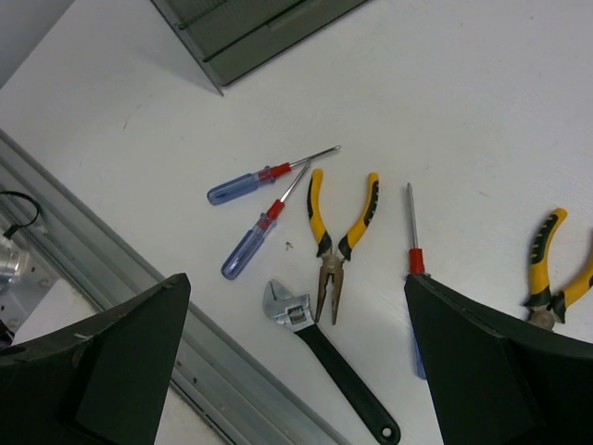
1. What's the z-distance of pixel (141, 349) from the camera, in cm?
10.4 centimeters
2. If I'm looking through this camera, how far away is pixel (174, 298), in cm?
13.3 centimeters
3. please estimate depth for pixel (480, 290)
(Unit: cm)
34.1 centimeters
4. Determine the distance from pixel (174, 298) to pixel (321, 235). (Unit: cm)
25.6 centimeters
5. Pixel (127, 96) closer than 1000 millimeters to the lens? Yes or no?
Yes
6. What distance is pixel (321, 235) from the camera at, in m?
0.379 meters
